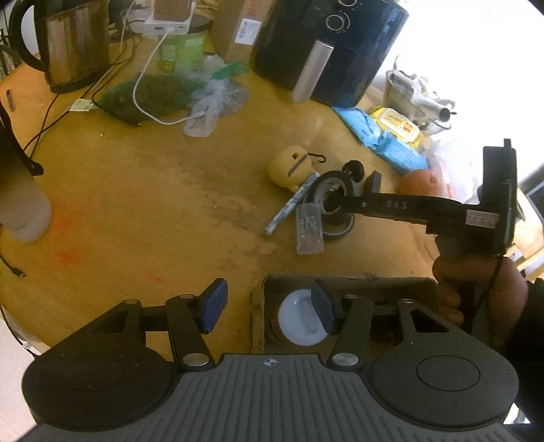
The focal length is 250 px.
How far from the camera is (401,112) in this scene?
0.503 metres

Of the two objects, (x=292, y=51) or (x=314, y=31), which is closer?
(x=314, y=31)

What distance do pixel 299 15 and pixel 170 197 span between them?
38.4cm

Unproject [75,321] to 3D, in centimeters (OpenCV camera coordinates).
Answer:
(-21.6, 10.4, 20.4)

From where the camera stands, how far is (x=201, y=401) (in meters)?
0.044

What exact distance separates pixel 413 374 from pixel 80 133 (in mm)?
464

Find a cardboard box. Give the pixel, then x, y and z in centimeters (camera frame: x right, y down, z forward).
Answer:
(340, 282), at (7.3, 5.7, 25.0)

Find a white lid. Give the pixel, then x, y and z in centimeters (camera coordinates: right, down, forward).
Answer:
(299,318), at (2.7, 8.2, 21.8)

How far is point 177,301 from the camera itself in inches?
3.85

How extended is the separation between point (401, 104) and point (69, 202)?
671mm

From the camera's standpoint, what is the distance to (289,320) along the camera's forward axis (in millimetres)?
214

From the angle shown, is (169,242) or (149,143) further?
(149,143)

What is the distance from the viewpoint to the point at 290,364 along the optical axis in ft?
0.186

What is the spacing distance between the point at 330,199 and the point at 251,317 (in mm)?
184

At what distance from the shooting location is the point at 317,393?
0.046 metres

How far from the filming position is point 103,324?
0.233ft

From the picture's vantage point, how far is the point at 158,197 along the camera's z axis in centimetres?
29.9

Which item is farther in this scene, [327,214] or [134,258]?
[327,214]

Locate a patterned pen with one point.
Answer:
(292,204)

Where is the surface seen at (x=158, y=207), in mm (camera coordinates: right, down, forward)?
(-138, -25, 293)
